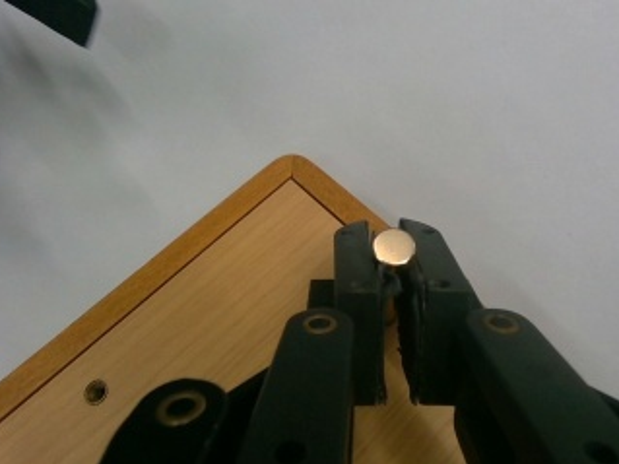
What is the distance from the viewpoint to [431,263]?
0.082 metres

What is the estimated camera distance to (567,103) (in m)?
0.177

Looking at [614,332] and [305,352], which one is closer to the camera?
[305,352]

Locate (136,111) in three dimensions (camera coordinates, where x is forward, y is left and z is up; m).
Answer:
(0.195, 0.076, 0.053)

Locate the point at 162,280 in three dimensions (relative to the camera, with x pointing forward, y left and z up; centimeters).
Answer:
(10.5, 3.5, -1.2)

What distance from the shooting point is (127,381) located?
0.092 meters

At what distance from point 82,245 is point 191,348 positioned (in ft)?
0.310

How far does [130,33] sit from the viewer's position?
218 mm

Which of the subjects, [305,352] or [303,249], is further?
[303,249]

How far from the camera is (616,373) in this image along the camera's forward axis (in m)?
0.125

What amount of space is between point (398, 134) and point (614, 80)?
0.106 meters

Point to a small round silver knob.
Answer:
(394, 245)

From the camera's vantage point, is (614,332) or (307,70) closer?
(614,332)

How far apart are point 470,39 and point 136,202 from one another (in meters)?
0.172

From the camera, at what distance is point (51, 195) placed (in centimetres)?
17.7

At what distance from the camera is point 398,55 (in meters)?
0.200

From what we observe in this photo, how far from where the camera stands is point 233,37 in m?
0.213

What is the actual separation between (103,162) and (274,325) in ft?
0.416
